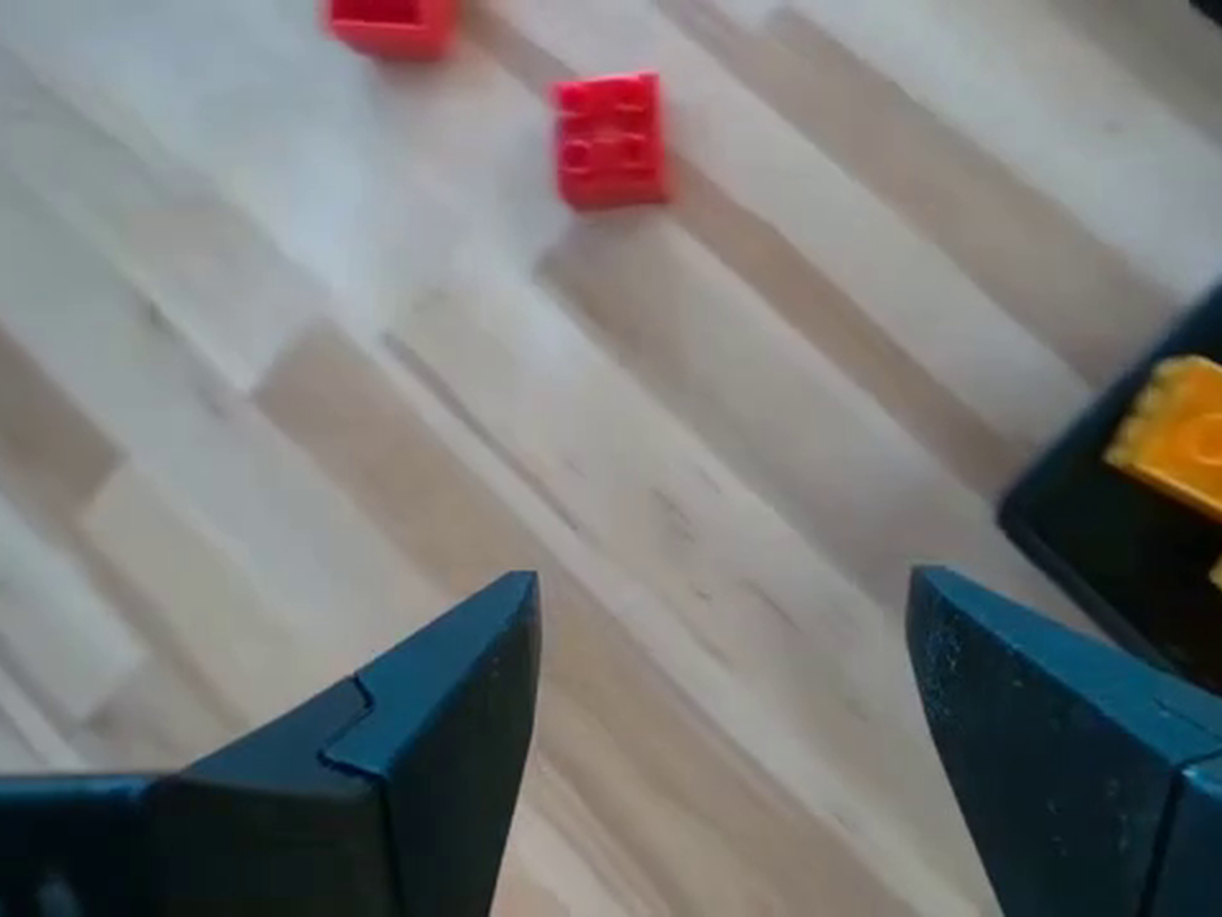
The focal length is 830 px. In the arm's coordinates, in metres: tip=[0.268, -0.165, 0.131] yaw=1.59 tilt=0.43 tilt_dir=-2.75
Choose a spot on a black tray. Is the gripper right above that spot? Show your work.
Black tray: pixel (1174, 566)
Spot straight below the gripper: (762, 541)
Error right in the image ≈ 0.116 m
Error up in the image ≈ -0.006 m
Image right, in the arm's axes = (cos(yaw), sin(yaw)) = (cos(1.59), sin(1.59)) = (-0.019, 1.000)
Image up, in the arm's axes = (-sin(yaw), cos(yaw)) = (-1.000, -0.019)
Move = error right * image right + error up * image up = 0.116 * (-0.019, 1.000) + (-0.006) * (-1.000, -0.019) = (0.004, 0.116) m
New position = tip + move = (0.268, -0.165) + (0.004, 0.116) = (0.272, -0.049) m
Length of the move = sqrt(0.004^2 + 0.116^2) = 0.116 m
Lined up (within 0.02 m)? 0.116 >= 0.02, so no
